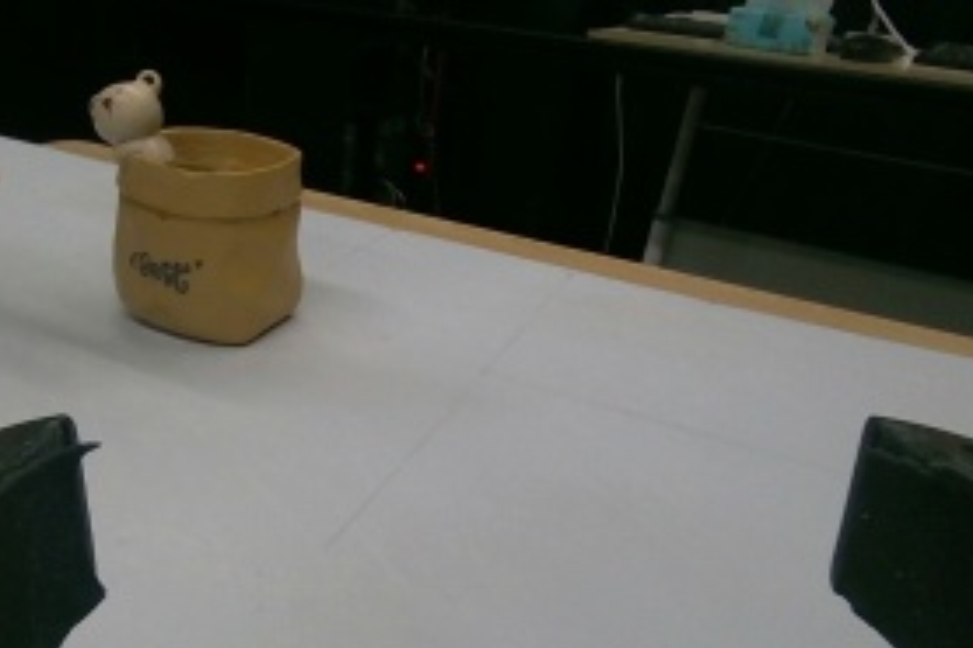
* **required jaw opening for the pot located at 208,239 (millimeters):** 75
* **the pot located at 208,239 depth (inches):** 12.1
